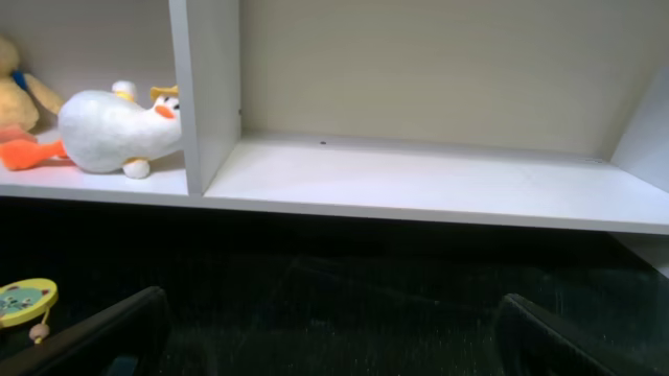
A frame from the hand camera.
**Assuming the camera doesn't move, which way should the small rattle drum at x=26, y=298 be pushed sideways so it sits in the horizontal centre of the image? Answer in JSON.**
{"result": "right"}

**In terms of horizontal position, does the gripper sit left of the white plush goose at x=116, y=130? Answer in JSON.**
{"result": false}

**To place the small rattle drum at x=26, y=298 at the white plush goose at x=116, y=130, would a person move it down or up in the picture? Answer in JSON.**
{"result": "up"}

